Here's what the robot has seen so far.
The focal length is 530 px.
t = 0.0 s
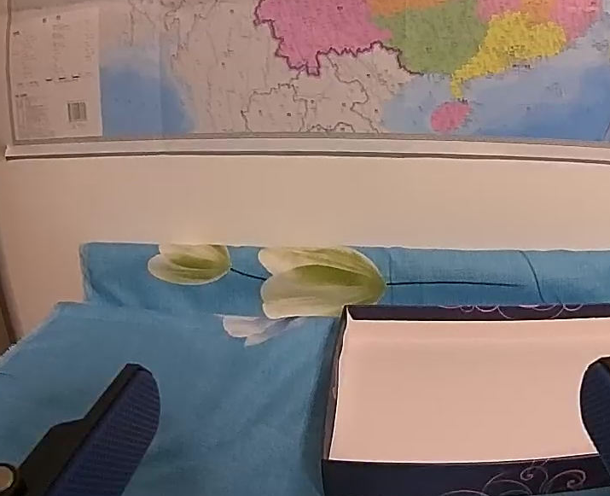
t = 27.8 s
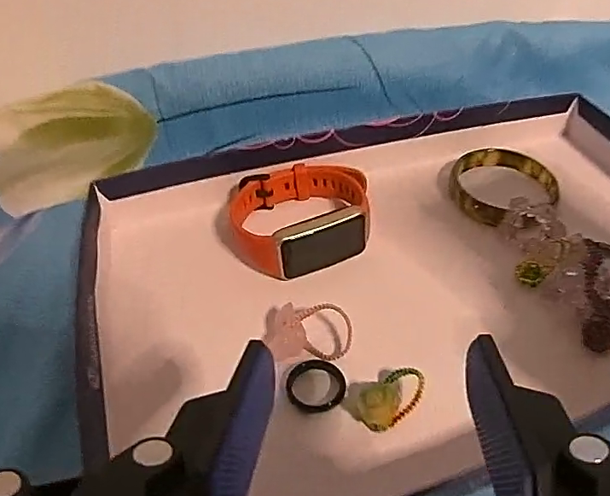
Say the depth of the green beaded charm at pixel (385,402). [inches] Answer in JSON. {"result_in": 7.1}
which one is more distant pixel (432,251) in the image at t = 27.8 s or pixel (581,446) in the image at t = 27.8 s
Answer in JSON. {"result": "pixel (432,251) in the image at t = 27.8 s"}
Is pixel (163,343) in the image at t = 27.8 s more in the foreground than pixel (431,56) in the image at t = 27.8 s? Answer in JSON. {"result": true}
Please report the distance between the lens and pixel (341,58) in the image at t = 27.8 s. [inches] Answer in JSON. {"result_in": 12.9}
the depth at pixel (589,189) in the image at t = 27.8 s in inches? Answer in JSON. {"result_in": 10.7}
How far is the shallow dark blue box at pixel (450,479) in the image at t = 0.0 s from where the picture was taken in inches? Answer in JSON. {"result_in": 10.2}
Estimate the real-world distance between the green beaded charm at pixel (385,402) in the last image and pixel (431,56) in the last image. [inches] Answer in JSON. {"result_in": 9.9}
